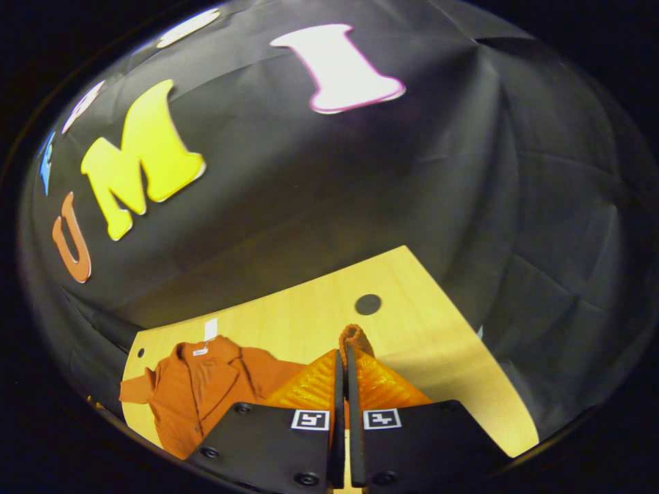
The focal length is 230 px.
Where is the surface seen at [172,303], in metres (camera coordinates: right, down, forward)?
(-0.475, 0.186, 0.519)

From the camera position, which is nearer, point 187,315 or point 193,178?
point 193,178

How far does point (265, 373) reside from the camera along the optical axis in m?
0.339

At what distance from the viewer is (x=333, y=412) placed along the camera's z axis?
6.4cm

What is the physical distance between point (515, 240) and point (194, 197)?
2.703 feet

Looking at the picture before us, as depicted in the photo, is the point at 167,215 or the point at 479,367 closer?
the point at 479,367

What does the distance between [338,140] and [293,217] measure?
192mm

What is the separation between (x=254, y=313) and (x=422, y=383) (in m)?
0.424

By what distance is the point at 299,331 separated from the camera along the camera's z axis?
0.420 m

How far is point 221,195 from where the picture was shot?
1.245 feet

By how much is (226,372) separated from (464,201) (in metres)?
0.701

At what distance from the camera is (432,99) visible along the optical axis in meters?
0.325

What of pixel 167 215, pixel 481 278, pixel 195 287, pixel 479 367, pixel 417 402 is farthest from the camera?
pixel 481 278

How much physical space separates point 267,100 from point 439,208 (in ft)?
1.500

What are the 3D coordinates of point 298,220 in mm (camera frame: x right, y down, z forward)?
(-64, -61, 445)

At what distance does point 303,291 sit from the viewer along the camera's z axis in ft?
1.717

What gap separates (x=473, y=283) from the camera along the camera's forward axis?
1.959 ft

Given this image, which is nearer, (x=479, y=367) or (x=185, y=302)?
(x=479, y=367)

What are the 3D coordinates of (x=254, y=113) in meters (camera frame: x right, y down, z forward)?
(-0.139, -0.271, 0.311)

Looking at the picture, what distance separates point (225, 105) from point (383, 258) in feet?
1.710

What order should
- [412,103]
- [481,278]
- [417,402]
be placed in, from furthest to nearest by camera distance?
1. [481,278]
2. [412,103]
3. [417,402]

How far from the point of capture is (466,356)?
9.72 inches

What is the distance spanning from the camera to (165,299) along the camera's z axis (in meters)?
0.505
